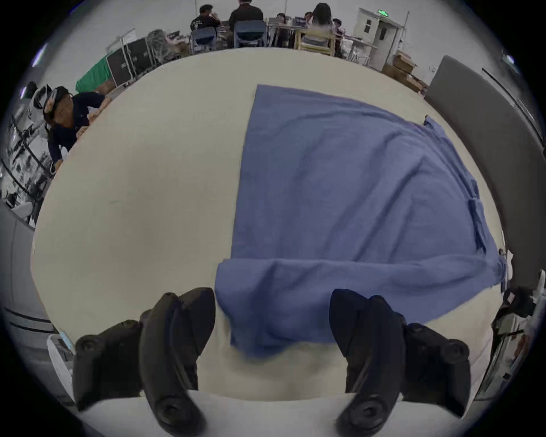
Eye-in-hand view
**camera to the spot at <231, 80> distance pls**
310 millimeters

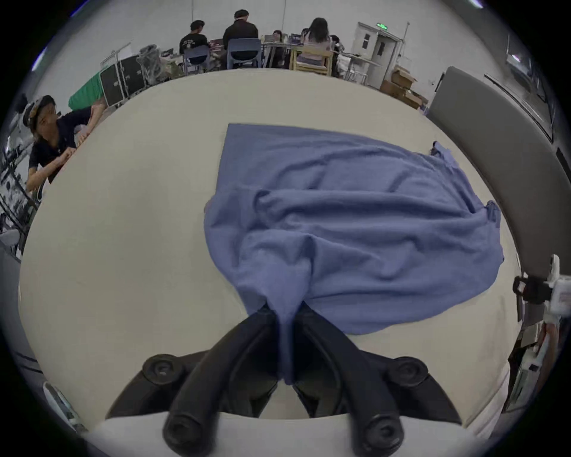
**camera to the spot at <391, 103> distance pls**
614 millimeters

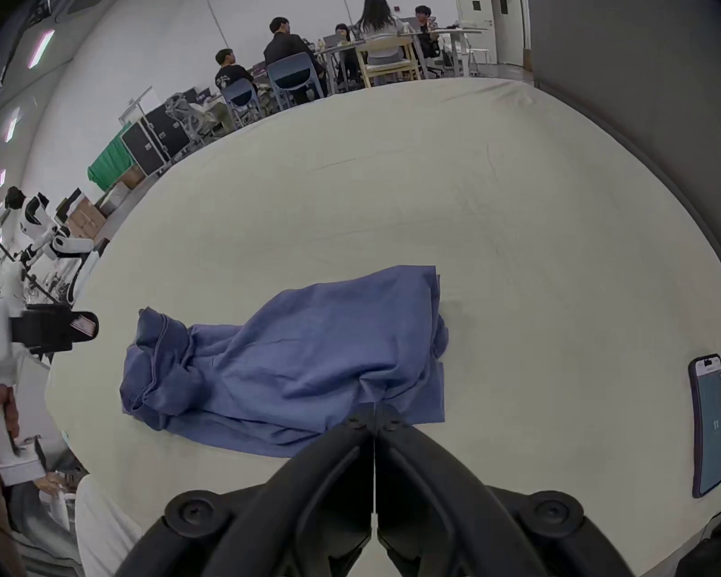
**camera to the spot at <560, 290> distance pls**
216 millimeters

